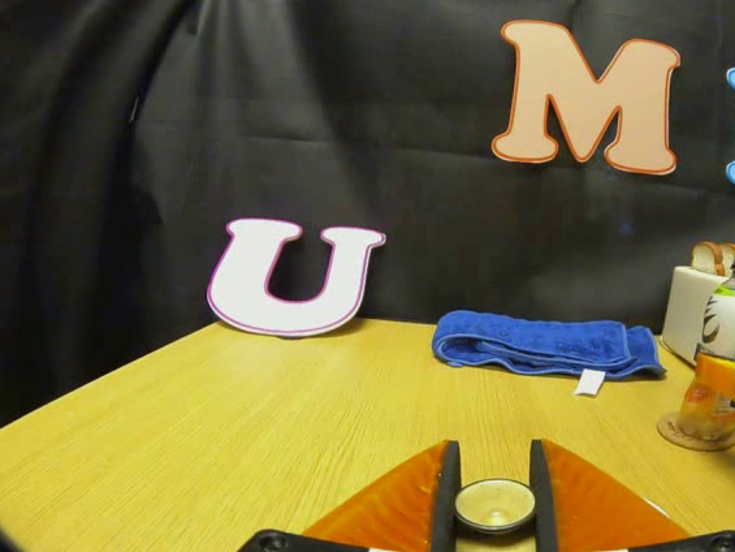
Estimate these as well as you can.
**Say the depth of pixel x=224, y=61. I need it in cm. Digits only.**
85.6

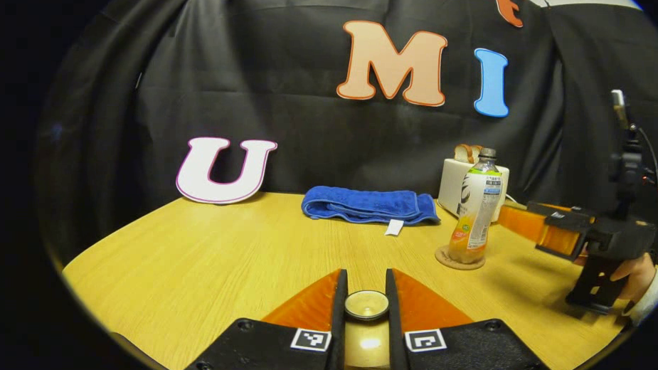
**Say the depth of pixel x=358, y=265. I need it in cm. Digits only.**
35.0

